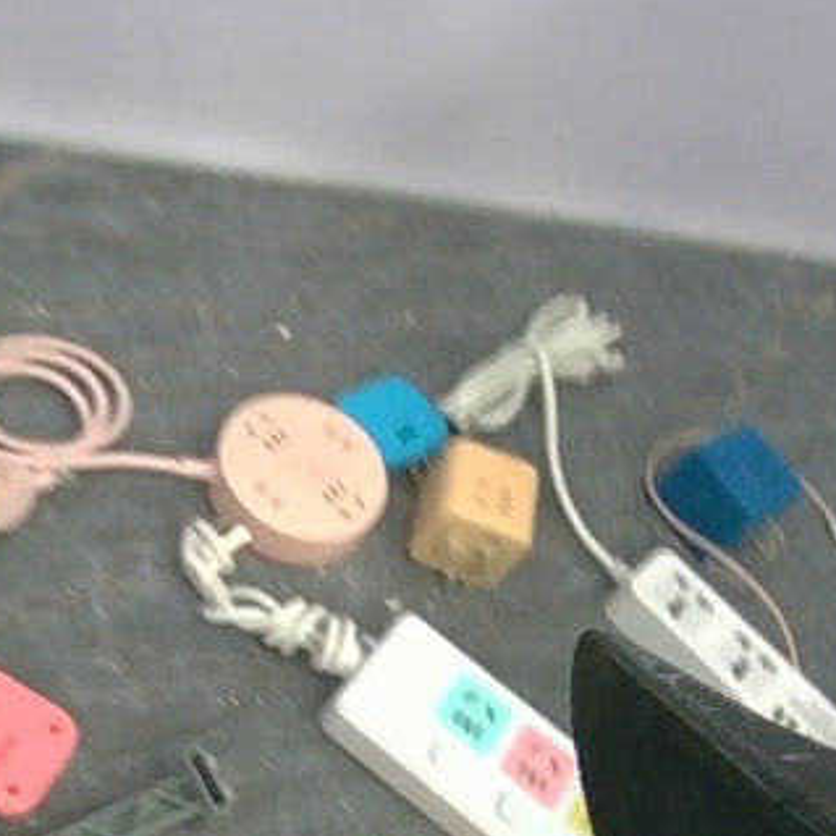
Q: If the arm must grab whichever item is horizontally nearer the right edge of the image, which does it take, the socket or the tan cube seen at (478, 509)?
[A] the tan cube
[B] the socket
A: [A] the tan cube
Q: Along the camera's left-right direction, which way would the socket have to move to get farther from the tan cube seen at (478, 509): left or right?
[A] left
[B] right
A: [A] left
